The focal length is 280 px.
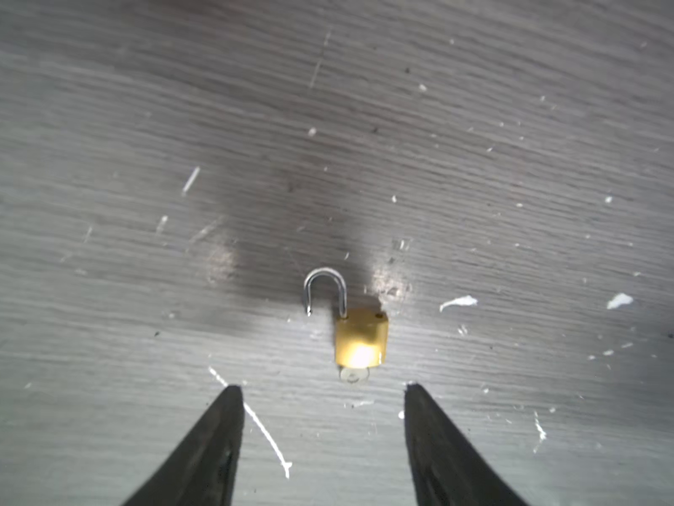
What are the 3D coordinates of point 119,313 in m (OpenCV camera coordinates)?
(-0.084, 0.022, 0.105)

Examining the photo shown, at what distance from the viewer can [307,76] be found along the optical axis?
0.274 ft

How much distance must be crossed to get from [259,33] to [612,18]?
108mm

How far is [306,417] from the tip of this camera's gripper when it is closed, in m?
0.05

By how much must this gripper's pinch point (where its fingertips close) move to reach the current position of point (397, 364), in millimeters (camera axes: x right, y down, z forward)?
(34, 0, 37)

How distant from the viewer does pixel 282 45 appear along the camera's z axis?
0.260 ft

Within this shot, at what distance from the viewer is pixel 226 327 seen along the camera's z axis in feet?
0.37

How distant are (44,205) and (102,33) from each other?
5.4cm

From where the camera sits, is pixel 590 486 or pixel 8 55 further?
pixel 590 486

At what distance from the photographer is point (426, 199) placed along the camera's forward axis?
0.10 meters

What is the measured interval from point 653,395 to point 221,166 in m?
0.24

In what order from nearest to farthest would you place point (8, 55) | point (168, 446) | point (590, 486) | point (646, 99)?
point (8, 55), point (646, 99), point (168, 446), point (590, 486)

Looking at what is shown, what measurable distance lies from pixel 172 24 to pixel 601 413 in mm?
252

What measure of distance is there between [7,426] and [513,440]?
247mm

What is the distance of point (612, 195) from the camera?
0.373 feet

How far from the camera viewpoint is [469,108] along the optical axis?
94 mm

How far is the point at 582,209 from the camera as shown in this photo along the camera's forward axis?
11.4cm

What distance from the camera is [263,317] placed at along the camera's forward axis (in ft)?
0.37

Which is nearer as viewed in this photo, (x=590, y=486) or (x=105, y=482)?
(x=105, y=482)

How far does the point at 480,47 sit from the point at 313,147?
2.29 inches

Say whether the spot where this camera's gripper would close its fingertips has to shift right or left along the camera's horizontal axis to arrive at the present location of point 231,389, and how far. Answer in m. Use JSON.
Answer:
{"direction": "left", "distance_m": 0.027}

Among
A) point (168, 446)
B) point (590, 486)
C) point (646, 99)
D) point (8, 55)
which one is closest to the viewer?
point (8, 55)

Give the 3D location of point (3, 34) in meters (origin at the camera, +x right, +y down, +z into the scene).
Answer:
(-0.091, -0.055, 0.069)

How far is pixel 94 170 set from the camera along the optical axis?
0.278 ft

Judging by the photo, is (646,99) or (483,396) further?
(483,396)

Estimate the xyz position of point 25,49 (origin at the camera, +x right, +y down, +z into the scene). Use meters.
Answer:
(-0.086, -0.052, 0.071)

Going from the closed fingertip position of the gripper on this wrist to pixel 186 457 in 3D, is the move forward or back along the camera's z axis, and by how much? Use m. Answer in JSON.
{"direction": "back", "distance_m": 0.032}
